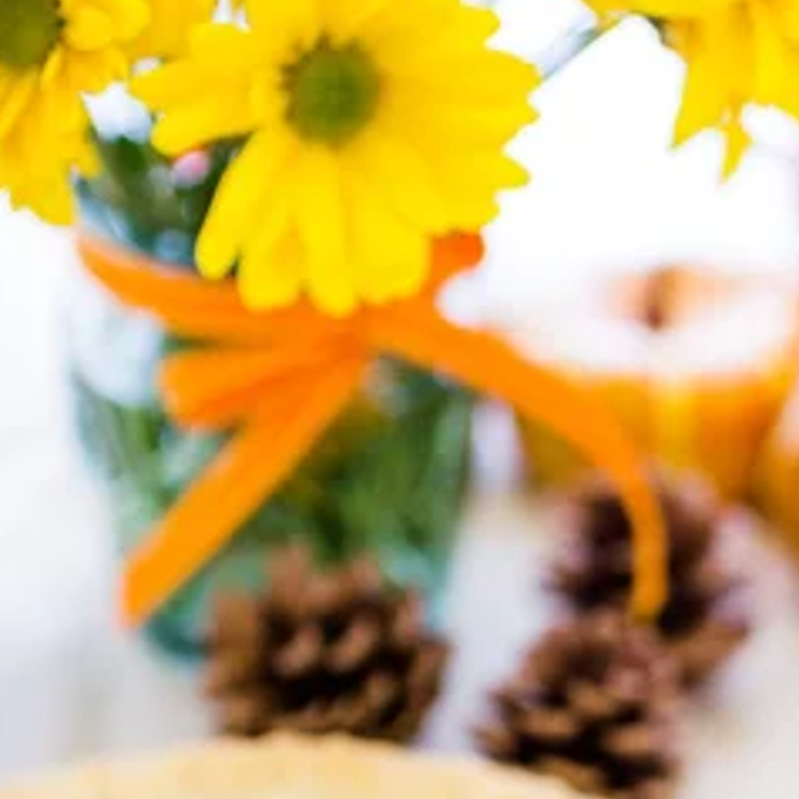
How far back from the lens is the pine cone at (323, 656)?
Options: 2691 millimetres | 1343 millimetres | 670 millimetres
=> 670 millimetres
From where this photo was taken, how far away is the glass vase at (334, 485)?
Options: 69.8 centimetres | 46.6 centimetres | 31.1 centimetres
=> 69.8 centimetres
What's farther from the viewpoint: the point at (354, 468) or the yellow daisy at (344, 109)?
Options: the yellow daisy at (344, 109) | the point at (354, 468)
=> the point at (354, 468)
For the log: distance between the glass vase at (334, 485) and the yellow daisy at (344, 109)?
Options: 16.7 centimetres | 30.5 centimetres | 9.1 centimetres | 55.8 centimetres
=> 16.7 centimetres
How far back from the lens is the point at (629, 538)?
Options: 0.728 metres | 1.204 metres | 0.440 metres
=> 0.728 metres
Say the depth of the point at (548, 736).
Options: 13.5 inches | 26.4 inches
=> 26.4 inches
